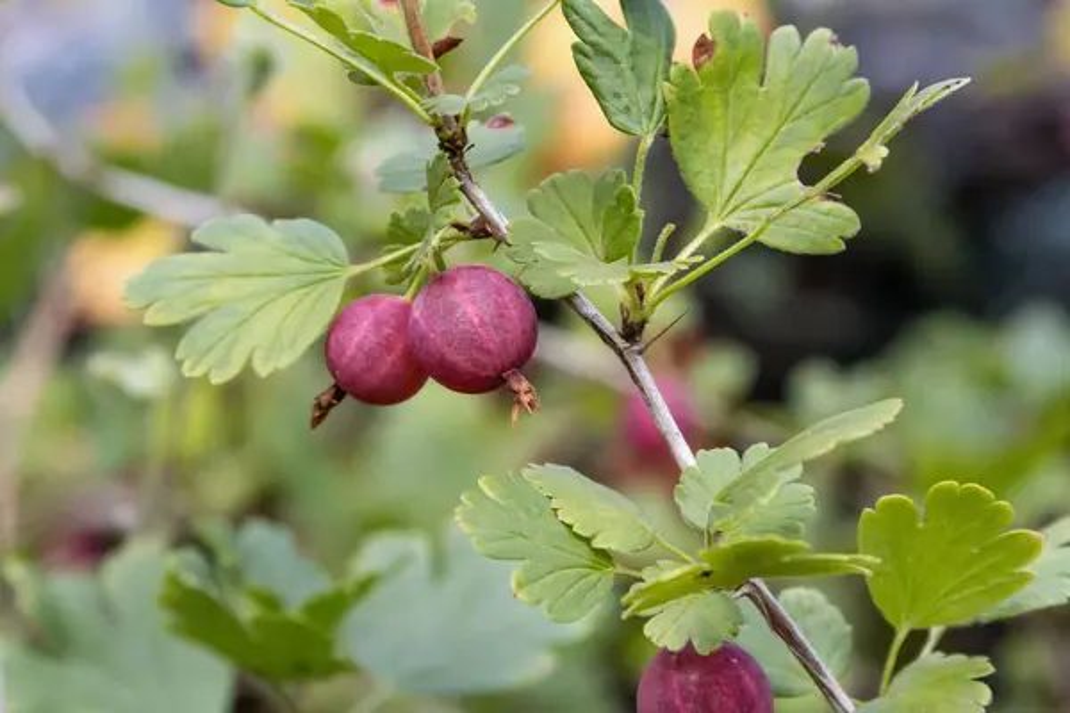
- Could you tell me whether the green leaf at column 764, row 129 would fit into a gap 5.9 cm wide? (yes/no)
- yes
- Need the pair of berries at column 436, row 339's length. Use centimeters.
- 2.4 cm
